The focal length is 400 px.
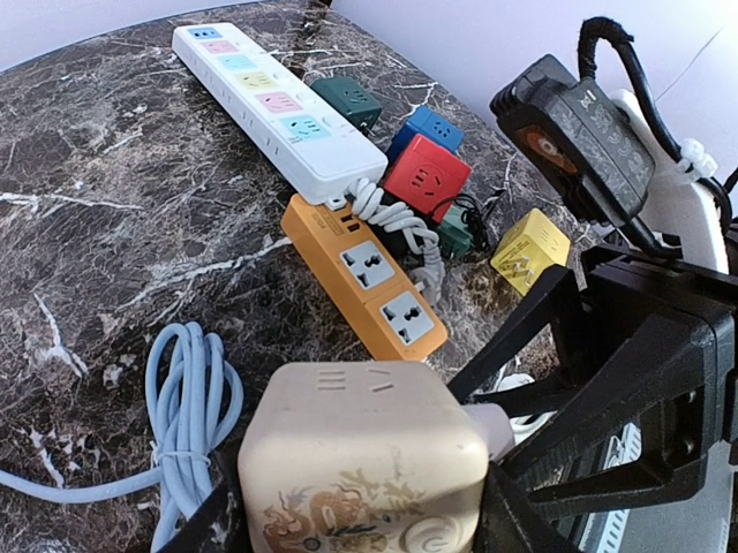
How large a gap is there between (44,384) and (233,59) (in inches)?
13.22

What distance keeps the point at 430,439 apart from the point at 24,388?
24.6 cm

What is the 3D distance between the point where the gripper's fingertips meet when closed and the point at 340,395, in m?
0.03

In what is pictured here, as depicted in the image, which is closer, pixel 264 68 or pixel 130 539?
pixel 130 539

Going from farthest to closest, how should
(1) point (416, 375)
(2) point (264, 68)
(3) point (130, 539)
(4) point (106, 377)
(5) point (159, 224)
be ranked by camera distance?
(2) point (264, 68)
(5) point (159, 224)
(4) point (106, 377)
(3) point (130, 539)
(1) point (416, 375)

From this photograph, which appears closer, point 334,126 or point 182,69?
point 334,126

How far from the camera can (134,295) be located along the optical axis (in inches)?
9.46

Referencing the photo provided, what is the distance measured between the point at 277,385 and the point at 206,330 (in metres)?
0.17

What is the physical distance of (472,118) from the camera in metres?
0.57

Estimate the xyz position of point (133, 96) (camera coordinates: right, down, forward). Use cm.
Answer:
(-22.7, -18.2, 32.4)

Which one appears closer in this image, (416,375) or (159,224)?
(416,375)

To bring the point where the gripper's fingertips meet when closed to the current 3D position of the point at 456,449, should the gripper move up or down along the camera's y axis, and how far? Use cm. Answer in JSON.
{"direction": "up", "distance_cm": 1.8}

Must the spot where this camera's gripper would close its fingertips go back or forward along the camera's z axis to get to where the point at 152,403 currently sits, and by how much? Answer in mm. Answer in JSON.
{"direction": "forward", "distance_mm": 102}

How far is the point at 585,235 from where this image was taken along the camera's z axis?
0.54 m

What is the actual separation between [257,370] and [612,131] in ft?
0.78

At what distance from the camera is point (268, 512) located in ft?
0.24

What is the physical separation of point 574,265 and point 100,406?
21.35 inches

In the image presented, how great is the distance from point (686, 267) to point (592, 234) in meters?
0.54

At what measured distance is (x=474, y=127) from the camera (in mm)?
558

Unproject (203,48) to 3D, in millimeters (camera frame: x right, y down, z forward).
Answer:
(-162, -238, 343)

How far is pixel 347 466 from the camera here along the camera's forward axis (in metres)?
0.07

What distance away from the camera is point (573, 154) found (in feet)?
0.32

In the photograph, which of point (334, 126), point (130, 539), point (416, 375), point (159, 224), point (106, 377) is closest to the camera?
point (416, 375)

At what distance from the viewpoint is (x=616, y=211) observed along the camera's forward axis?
0.10 m

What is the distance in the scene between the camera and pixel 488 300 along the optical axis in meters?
0.38

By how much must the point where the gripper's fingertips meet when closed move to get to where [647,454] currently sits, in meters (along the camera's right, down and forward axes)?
(0.092, 0.004, 0.005)

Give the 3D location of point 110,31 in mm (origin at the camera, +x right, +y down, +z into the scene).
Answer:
(-331, -328, 383)
